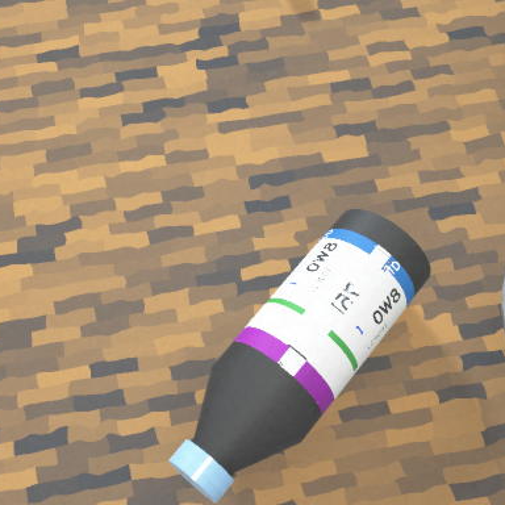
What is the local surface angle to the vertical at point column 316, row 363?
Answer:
67°.
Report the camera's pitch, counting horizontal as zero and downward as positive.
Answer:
67°.
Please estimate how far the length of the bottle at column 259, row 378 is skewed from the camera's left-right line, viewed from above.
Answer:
51°.
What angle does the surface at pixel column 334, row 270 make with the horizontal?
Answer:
21°.
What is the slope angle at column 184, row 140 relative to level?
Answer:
0°.
